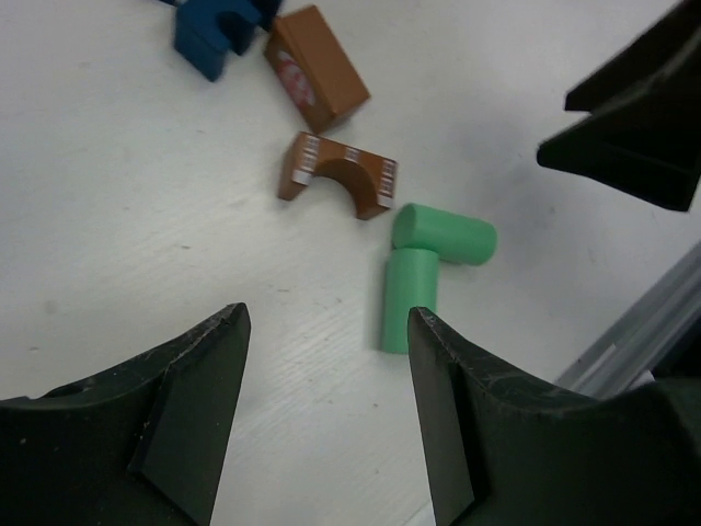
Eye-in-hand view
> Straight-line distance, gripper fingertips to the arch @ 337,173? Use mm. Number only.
124
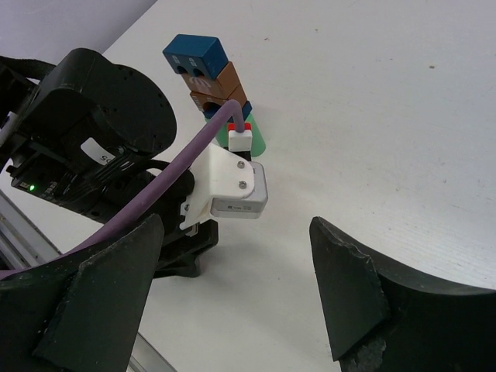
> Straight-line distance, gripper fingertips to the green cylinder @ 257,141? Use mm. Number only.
266
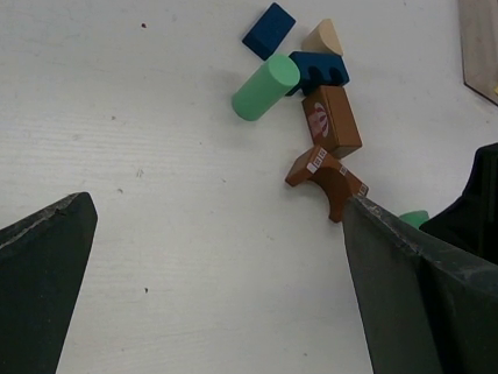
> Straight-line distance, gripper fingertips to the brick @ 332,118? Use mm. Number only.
267
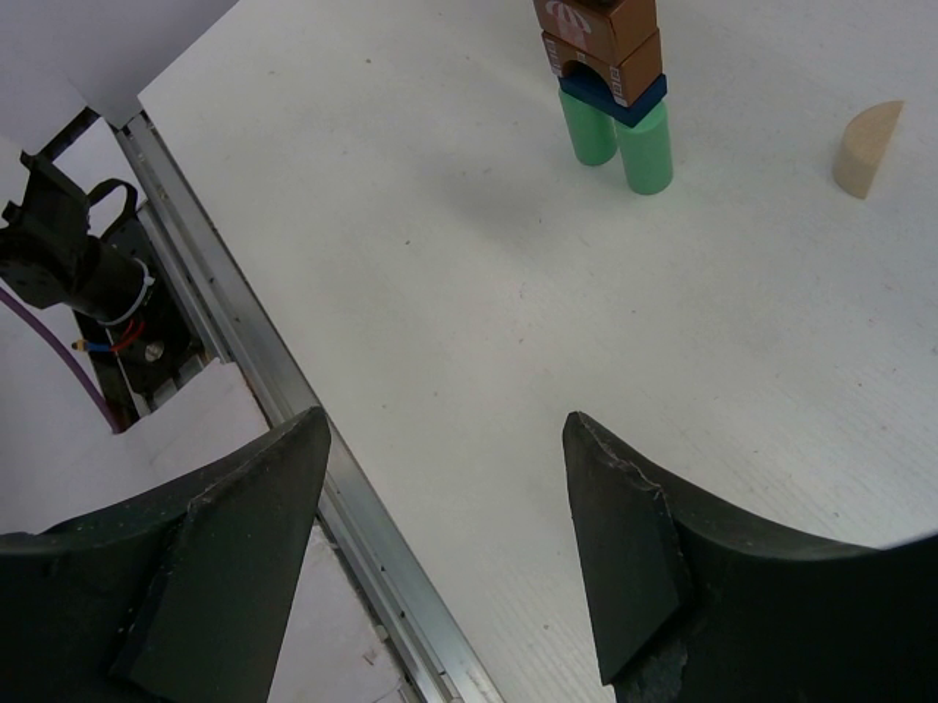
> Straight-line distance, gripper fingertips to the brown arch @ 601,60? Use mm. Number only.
237
